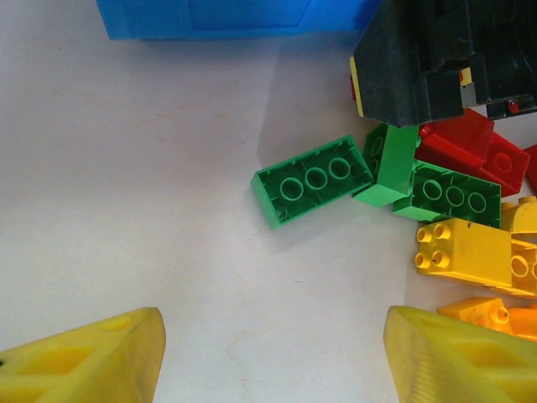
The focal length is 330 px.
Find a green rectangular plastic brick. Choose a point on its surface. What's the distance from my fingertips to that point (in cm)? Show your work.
Where the fingertips would meet: pixel (274, 323), depth ≈ 9.4 cm
Green rectangular plastic brick: pixel (291, 188), depth ≈ 18.3 cm
Forward = object depth - fingertip depth = 18.3 - 9.4 = 8.9 cm
Right of the fingertips ≈ 1.1 cm
Down from the fingertips ≈ -4.2 cm
Straight-line distance = sqrt(forward^2 + right^2 + down^2) = sqrt(8.9^2 + 1.1^2 + (-4.2)^2) = 9.9 cm
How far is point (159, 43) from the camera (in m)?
0.208
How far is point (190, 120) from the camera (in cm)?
20.0
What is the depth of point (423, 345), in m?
0.071
